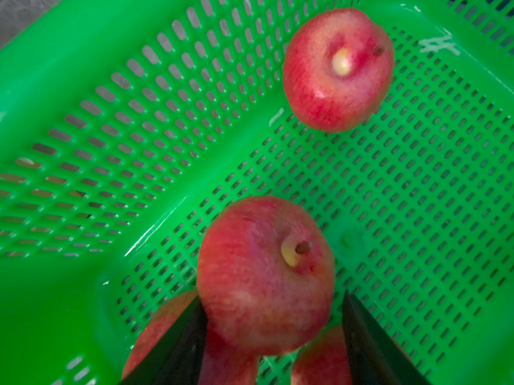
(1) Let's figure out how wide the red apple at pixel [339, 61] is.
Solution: 5.7 cm
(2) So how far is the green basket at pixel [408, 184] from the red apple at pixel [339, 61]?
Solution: 9.2 cm
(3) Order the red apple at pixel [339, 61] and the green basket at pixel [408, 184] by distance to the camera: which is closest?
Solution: The red apple
